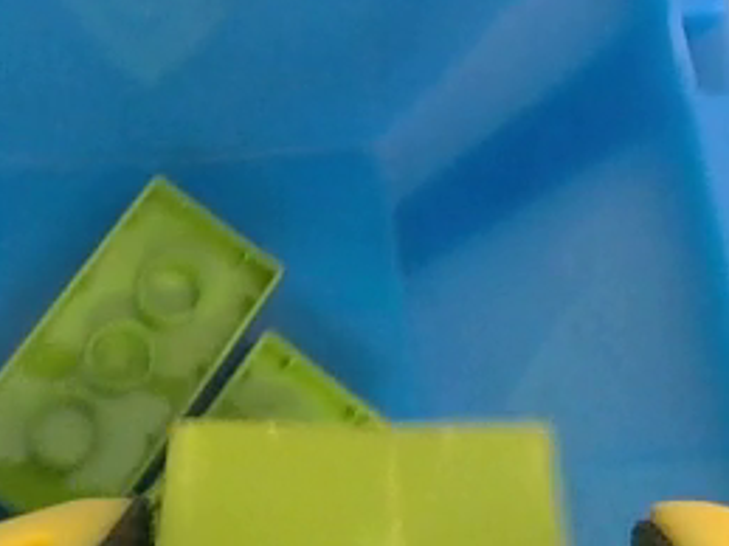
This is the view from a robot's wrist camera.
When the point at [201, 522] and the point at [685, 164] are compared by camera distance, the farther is the point at [685, 164].
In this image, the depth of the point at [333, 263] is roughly 236 mm.
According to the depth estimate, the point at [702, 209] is 143 mm from the camera.
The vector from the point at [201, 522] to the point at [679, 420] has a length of 88 mm.
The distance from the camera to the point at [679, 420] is 152 mm.
